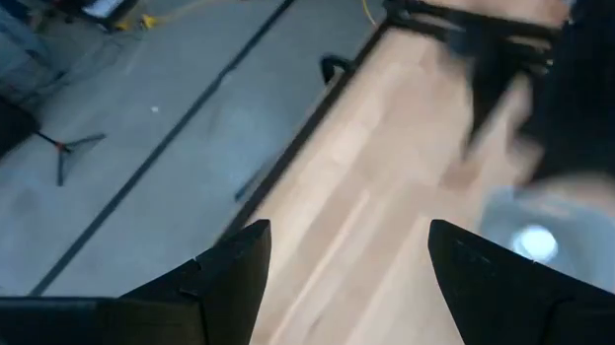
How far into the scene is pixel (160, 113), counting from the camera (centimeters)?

About 206.7 cm

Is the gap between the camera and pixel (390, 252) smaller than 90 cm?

Yes

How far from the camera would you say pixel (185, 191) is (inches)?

About 68.1 in

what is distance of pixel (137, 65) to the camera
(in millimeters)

About 2367 mm

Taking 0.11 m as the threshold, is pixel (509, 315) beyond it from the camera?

No

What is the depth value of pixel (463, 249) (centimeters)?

About 7.9 cm

